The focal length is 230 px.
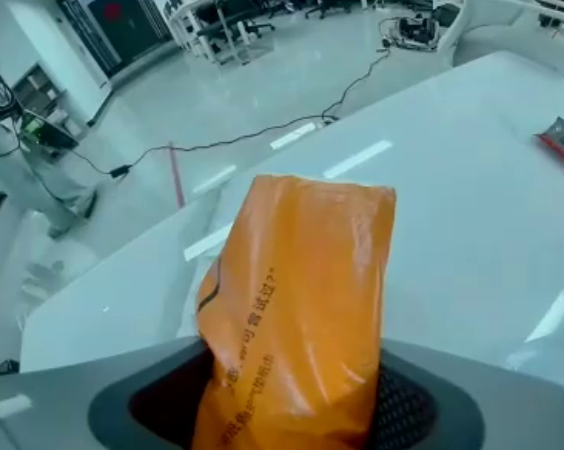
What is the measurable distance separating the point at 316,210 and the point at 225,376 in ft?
0.214

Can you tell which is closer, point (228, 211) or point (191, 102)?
point (228, 211)

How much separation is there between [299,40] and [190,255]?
2601 mm

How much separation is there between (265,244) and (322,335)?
1.41 inches

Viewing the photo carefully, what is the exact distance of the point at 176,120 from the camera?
1583 mm

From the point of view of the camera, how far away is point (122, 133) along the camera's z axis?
6.269ft

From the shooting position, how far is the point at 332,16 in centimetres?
244.4

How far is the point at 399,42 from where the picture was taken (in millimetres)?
1327

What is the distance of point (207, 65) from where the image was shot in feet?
7.836

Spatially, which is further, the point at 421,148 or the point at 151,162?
the point at 151,162

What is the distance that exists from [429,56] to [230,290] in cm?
187.1

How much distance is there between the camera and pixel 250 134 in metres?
1.133

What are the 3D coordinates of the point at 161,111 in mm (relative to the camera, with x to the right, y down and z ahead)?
(-1109, -1037, 1867)

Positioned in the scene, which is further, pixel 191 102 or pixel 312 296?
pixel 191 102

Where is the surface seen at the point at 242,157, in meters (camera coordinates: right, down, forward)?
(-0.180, -0.307, 1.034)

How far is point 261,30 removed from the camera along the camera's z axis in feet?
9.421

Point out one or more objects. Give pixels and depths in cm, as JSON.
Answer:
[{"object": "orange packet", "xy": [295, 281], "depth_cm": 7.4}, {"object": "tabletop", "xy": [466, 222], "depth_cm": 15.6}]

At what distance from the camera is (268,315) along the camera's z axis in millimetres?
72
